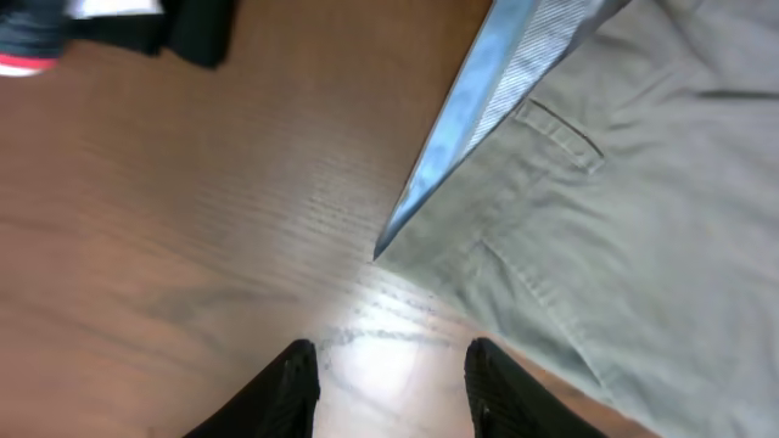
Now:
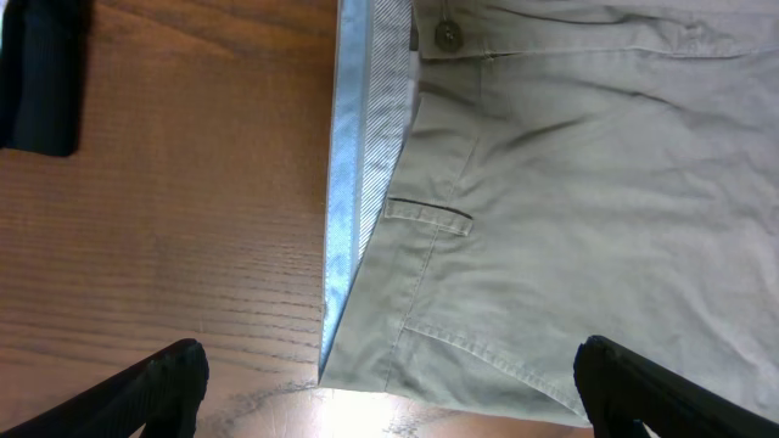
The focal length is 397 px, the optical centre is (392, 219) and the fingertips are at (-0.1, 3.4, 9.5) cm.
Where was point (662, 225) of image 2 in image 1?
out of view
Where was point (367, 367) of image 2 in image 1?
[428, 262]
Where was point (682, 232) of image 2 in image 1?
out of view
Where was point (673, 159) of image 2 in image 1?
out of view
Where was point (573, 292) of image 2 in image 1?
[663, 276]
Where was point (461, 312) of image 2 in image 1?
[542, 247]
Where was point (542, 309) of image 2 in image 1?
[623, 279]
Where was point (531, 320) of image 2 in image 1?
[606, 285]
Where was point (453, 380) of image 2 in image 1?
[502, 308]
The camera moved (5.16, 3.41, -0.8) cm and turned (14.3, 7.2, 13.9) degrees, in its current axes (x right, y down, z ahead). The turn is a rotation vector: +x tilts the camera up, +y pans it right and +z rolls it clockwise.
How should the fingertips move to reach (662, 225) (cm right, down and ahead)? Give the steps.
Match in image 1: out of view, so can't triangulate
Depth by eye: about 23.1 cm
Right of the camera: about 15.9 cm
Down from the camera: about 0.4 cm
From the fingertips = (right, down, depth) - fingertips = (15.9, 0.4, 23.1) - (-0.1, 3.4, 9.5) = (16.0, -3.0, 13.6) cm
Is that point where the fingertips would close? no
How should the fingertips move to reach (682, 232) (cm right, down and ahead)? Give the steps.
Match in image 1: out of view, so can't triangulate
Depth by eye: about 23.2 cm
Right of the camera: about 17.2 cm
Down from the camera: about 0.8 cm
From the fingertips = (right, down, depth) - fingertips = (17.2, 0.8, 23.2) - (-0.1, 3.4, 9.5) = (17.3, -2.6, 13.7) cm
Is that point where the fingertips would close? no
